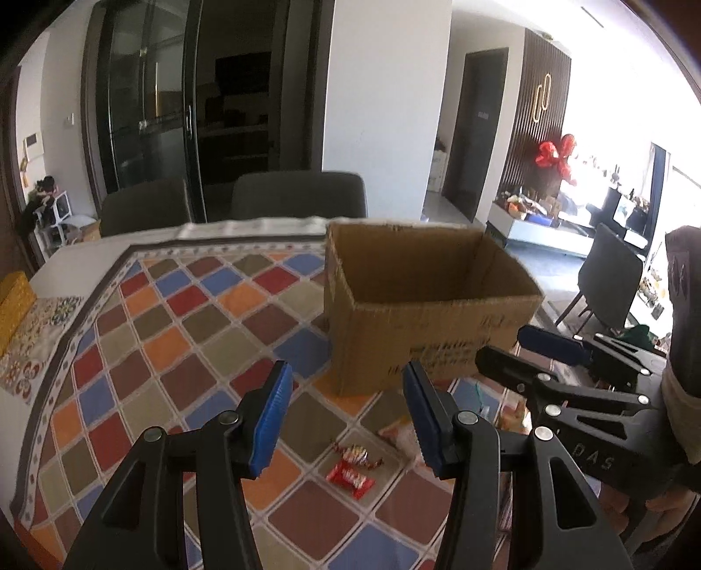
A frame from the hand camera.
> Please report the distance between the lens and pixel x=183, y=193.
I'd say 68cm.
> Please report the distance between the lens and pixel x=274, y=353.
I'd say 35cm.
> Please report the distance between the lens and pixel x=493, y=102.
I'd say 206cm.
